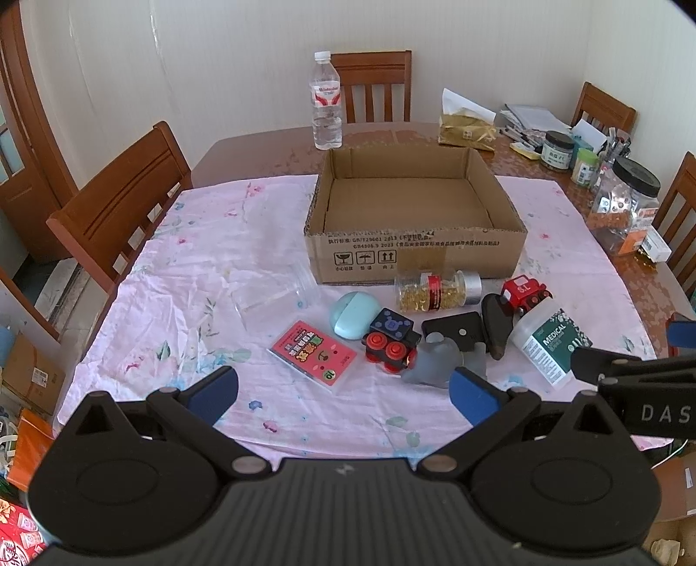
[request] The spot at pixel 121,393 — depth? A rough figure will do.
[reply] about 12 in
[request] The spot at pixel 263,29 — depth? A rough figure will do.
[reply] about 39 in
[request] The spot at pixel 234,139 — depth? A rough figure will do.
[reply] about 30 in
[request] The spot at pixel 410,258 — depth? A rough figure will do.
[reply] about 14 in
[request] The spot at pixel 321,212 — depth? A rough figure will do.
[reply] about 17 in
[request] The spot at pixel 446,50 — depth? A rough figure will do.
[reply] about 42 in
